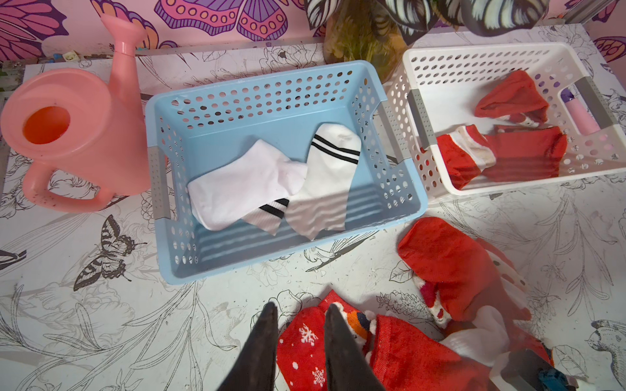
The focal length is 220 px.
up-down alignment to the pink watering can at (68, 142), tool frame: up by 0.03 m
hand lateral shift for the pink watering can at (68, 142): left by 0.22 m
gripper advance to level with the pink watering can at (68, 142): 0.14 m
